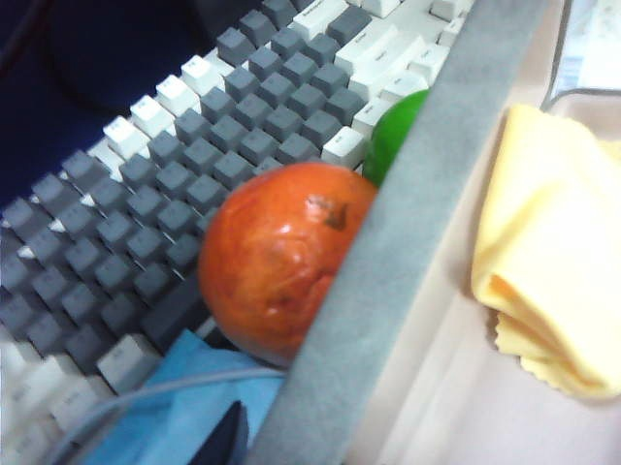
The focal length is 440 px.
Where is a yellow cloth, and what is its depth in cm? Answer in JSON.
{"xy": [546, 266], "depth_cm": 12.2}
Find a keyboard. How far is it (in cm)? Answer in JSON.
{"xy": [296, 84], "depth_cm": 24.8}
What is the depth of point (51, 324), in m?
0.202
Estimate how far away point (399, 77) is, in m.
0.239
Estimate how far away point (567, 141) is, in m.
0.141
